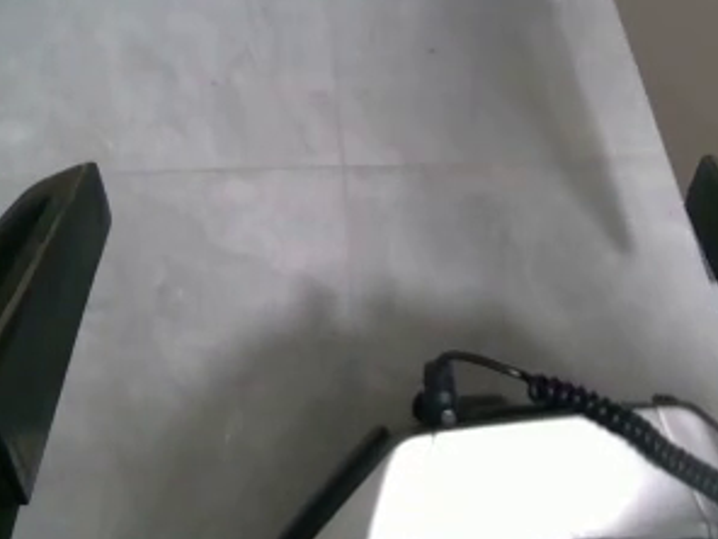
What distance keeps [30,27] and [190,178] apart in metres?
0.229

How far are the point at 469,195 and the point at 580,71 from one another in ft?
0.657

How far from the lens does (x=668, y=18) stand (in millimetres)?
707

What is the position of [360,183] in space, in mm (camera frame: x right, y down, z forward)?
(2, -93, 838)

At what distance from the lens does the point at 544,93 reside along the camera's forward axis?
882 mm

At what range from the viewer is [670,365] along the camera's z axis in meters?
0.874

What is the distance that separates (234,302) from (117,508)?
0.225m

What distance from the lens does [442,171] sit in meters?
0.854

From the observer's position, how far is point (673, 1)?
694mm

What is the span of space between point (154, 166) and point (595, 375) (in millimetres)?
515

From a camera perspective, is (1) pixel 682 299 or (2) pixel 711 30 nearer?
(2) pixel 711 30

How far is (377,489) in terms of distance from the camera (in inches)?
22.20

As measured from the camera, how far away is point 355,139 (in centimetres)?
84.2

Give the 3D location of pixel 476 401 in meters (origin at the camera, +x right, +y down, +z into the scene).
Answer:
(0.090, 0.100, 0.611)

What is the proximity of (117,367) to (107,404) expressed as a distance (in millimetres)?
36

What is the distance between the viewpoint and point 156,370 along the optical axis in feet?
2.573

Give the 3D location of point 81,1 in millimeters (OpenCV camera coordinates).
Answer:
(-292, -283, 808)

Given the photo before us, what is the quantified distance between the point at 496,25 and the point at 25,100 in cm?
51.5

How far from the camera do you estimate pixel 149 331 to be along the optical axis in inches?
31.01

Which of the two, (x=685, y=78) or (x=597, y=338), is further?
(x=597, y=338)

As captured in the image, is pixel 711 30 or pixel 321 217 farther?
pixel 321 217
